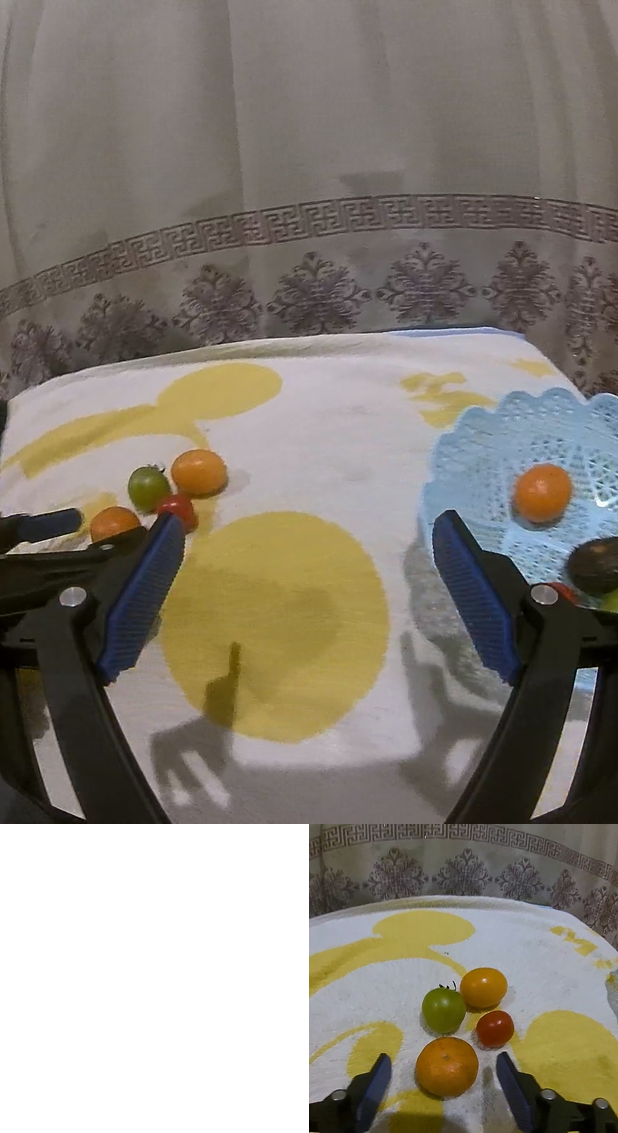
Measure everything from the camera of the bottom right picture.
Input: Before I do anything, I need to know how wide the orange at 446,1066 is.
Output: I'd put it at 1.5 inches.
Input: From where the camera stands, is the orange at 446,1066 or the yellow-patterned cloth at 557,1049 closer?
Output: Should be the orange.
